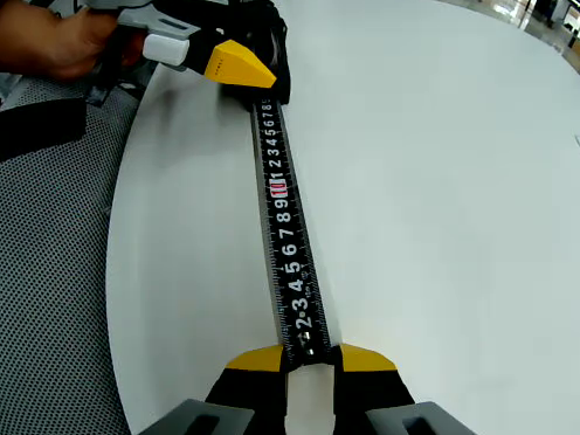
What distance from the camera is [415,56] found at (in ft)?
0.700

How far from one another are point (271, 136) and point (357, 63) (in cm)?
14.1

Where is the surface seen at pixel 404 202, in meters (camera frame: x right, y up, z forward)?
(0.074, 0.010, 0.150)

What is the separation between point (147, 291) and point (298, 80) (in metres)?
0.218

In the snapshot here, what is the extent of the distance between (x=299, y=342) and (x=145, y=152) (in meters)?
0.207

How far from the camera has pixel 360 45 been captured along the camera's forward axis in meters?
0.226

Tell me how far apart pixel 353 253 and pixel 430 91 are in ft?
0.589

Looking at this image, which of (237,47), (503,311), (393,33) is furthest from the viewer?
(393,33)

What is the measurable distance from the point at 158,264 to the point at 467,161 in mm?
245

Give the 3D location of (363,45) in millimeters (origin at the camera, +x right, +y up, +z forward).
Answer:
(79, 201, 226)

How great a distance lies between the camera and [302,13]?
0.278 m

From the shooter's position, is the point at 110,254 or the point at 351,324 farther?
the point at 110,254

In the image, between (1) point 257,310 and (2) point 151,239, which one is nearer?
(1) point 257,310

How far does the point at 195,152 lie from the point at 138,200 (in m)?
0.063

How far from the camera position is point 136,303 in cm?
14.6

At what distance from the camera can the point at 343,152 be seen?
17.0 cm

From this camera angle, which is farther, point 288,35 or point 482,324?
point 288,35

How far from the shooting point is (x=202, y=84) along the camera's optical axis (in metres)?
0.228

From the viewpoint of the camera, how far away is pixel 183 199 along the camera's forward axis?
0.565ft

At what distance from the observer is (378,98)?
0.617 feet

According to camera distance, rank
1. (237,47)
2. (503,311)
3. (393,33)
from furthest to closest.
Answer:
(393,33), (237,47), (503,311)

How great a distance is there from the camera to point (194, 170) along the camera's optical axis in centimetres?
18.1

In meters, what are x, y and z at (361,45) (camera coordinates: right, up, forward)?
(0.078, 0.200, 0.226)
